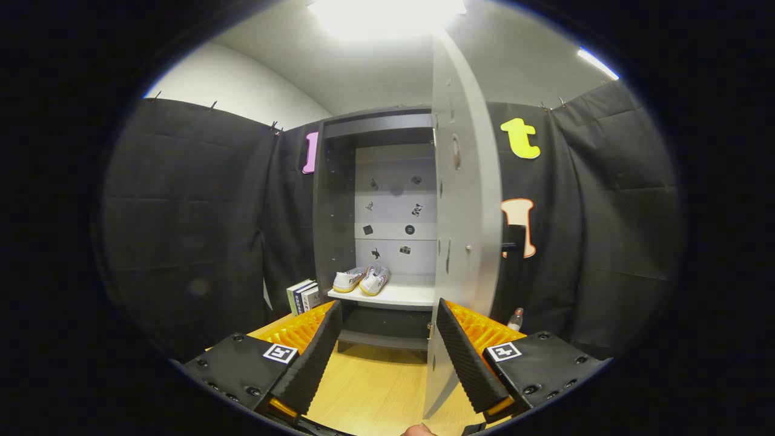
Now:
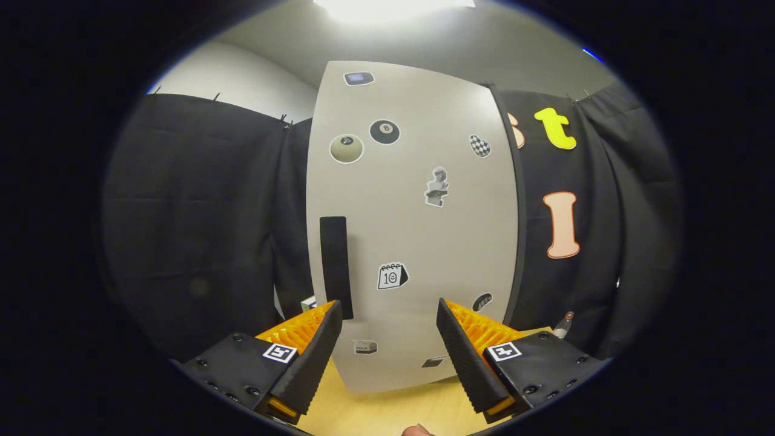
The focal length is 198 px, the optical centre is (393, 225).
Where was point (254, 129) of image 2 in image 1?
[248, 135]
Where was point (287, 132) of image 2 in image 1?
[277, 138]
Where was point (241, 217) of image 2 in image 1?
[235, 216]
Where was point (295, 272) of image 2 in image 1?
[282, 266]
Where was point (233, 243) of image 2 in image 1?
[228, 239]
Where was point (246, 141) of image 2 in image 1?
[241, 147]
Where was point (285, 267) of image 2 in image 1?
[273, 262]
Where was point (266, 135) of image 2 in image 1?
[258, 141]
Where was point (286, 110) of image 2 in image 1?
[278, 117]
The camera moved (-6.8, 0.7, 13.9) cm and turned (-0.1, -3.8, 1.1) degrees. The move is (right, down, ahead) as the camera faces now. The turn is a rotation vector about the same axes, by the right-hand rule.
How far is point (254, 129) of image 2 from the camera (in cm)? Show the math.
Same point in image 1: (248, 135)
Lens distortion: too large to triangulate
Depth ≈ 90.4 cm
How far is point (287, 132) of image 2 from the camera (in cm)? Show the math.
Same point in image 1: (277, 138)
Lens distortion: too large to triangulate
Depth ≈ 113.1 cm
